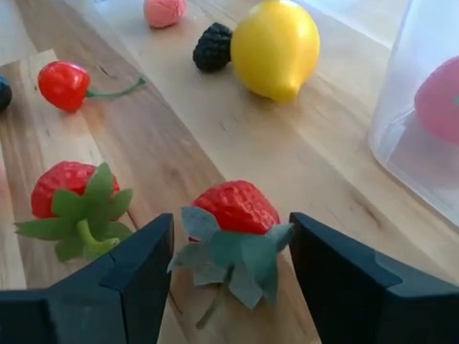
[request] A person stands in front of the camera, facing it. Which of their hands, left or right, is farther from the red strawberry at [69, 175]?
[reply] left
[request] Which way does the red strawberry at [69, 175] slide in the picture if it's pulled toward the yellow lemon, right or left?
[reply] right
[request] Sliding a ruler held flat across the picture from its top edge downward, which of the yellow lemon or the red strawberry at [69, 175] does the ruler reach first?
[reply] the yellow lemon
